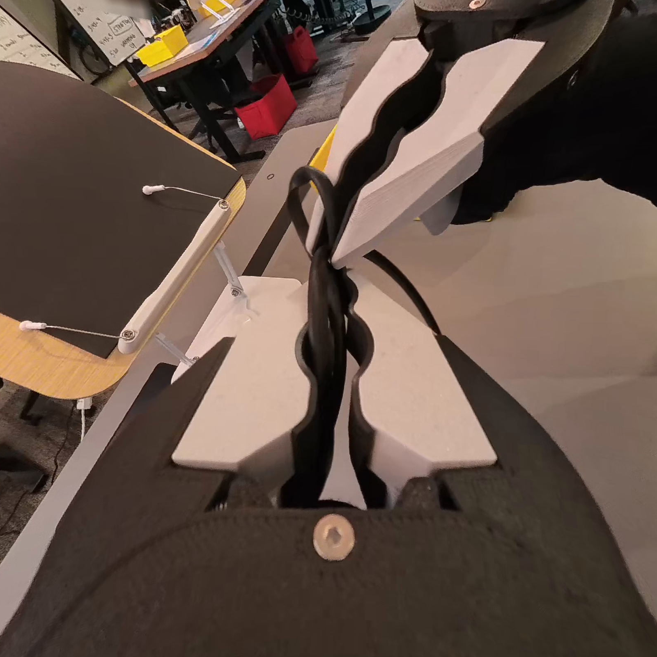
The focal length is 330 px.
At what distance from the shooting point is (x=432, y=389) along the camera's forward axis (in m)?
0.079

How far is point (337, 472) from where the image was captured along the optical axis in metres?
0.367

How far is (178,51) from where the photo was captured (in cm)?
205.0

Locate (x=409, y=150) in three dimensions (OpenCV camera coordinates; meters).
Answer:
(0.028, -0.062, 0.110)

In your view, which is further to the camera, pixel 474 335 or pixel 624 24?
pixel 474 335

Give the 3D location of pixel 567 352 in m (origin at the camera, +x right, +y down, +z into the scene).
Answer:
(0.246, 0.024, 0.335)

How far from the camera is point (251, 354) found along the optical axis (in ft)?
0.295

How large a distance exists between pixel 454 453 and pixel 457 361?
0.027 metres

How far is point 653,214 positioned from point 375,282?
1.100 ft

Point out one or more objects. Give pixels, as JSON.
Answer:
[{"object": "black cable", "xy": [326, 340]}]

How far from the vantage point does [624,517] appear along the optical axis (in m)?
0.264

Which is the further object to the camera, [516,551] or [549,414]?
[549,414]

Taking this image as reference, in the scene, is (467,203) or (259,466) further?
(467,203)

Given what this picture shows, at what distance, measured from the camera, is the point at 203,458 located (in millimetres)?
66

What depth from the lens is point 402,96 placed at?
12.8 centimetres

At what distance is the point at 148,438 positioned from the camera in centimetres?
7.0

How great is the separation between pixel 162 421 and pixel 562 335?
0.393 meters

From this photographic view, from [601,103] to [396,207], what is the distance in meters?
0.137
